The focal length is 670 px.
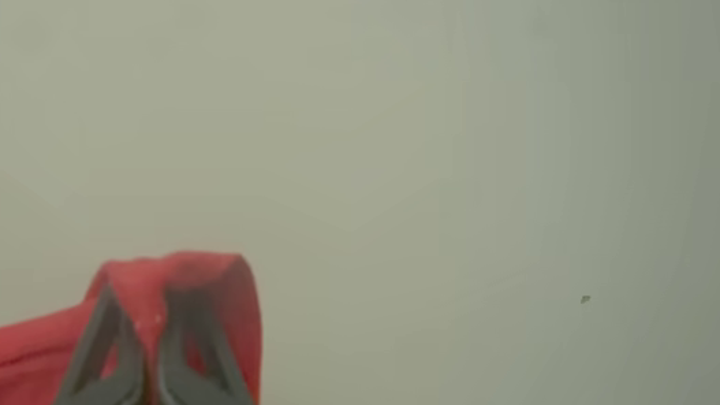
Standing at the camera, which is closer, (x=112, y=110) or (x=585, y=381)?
(x=112, y=110)

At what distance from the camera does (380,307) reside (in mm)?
513

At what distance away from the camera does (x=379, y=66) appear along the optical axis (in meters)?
0.49

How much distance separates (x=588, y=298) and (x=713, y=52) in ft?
0.57

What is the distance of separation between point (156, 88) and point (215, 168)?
7.2cm

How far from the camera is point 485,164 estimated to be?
1.649 ft

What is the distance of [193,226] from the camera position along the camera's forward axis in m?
0.49

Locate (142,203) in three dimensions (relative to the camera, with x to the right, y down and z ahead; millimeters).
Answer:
(-160, -2, 487)

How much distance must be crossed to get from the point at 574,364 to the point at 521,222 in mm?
113

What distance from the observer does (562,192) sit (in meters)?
0.51

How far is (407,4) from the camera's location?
48.2 cm

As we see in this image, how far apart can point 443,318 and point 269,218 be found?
0.15 m

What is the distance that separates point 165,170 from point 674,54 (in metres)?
0.34

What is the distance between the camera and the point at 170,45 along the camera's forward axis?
0.47 metres

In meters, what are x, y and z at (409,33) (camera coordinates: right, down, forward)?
(0.030, -0.112, 0.486)

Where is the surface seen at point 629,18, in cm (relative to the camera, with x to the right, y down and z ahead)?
(16.4, -11.4, 49.3)

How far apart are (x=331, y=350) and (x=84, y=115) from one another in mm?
257

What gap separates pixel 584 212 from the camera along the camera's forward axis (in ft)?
1.68

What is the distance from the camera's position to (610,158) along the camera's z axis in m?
0.51
